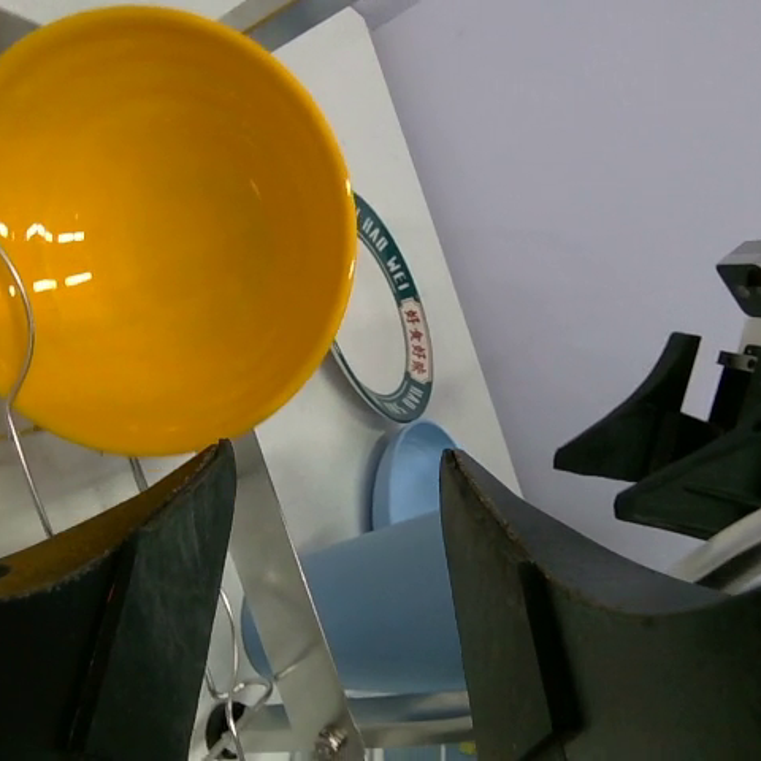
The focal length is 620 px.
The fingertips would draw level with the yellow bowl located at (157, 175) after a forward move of 0.099 meters.
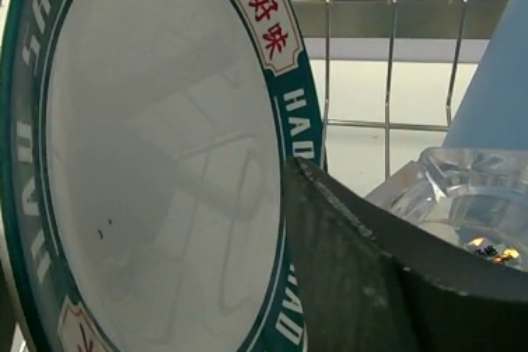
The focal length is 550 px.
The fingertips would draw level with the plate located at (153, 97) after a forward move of 0.030 meters.
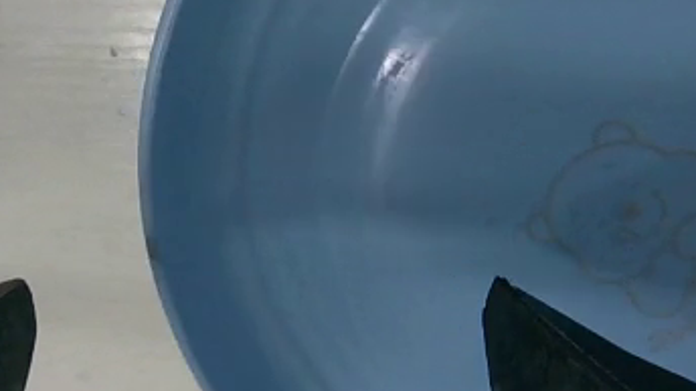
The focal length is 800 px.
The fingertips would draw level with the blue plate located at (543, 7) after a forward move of 0.038 meters.
